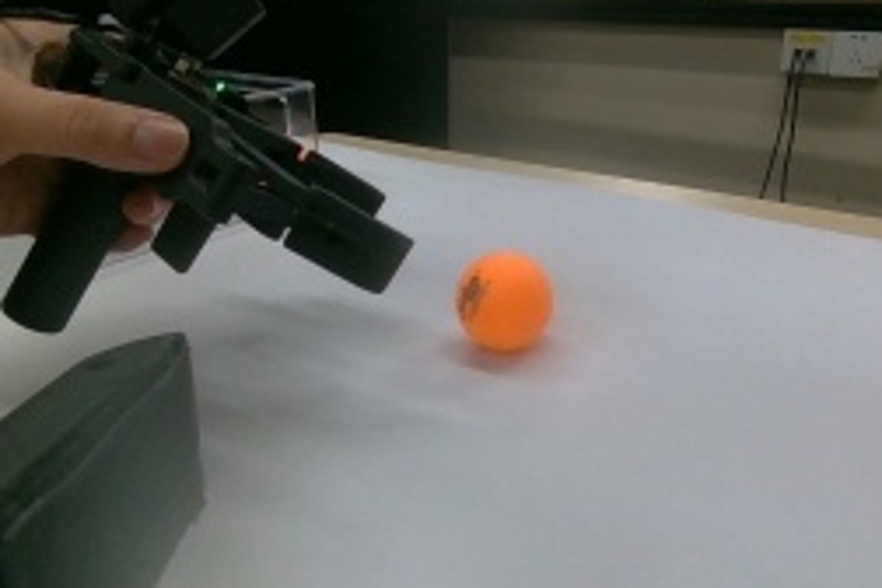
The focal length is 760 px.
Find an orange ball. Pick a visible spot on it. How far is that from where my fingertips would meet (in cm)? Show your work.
Where the fingertips would meet: pixel (545, 355), depth ≈ 11.2 cm
Orange ball: pixel (505, 288), depth ≈ 29.6 cm
Forward = object depth - fingertip depth = 29.6 - 11.2 = 18.4 cm
Right of the fingertips ≈ -0.1 cm
Down from the fingertips ≈ -1.5 cm
Straight-line distance = sqrt(forward^2 + right^2 + down^2) = sqrt(18.4^2 + (-0.1)^2 + (-1.5)^2) = 18.5 cm
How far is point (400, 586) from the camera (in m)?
0.203
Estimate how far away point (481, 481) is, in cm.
24.1
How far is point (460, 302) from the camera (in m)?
0.306
